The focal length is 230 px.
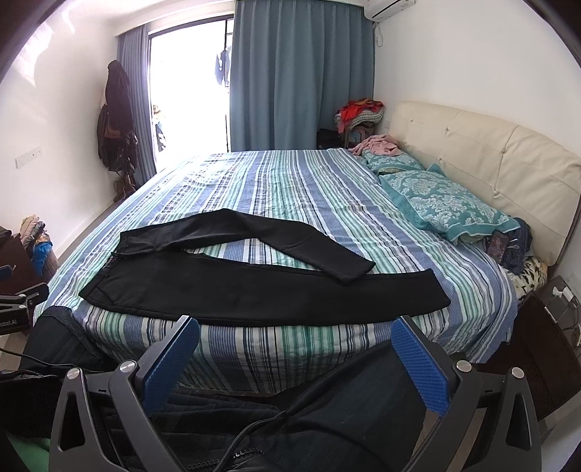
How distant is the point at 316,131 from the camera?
2467 millimetres

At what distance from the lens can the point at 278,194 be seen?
3.430 ft

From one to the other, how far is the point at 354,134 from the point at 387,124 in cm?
42.3

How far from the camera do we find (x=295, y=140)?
2.502 m

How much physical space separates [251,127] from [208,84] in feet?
4.260

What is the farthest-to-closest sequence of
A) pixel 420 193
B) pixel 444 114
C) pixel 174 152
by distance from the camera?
pixel 174 152
pixel 444 114
pixel 420 193

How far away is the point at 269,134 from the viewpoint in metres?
2.558

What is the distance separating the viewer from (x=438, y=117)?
1.074 meters

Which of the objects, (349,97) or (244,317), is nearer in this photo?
(244,317)

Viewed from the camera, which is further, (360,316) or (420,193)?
(420,193)

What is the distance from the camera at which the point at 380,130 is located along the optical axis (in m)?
2.302

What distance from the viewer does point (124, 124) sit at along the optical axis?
1.848 meters

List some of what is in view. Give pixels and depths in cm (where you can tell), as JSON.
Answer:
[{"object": "cream padded headboard", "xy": [485, 156]}, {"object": "black pants", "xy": [253, 289], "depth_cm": 48.4}, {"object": "bright glass door", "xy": [190, 90]}, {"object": "bed", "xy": [290, 190], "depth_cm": 109.2}]

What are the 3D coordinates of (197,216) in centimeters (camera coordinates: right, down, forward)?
(-33.3, -7.4, 77.4)

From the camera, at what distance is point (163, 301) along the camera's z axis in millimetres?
432

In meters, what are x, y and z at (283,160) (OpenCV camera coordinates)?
(-0.050, -0.549, 1.601)

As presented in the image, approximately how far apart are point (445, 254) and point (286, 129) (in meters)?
2.315

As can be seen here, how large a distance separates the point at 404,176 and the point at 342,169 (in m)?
0.466
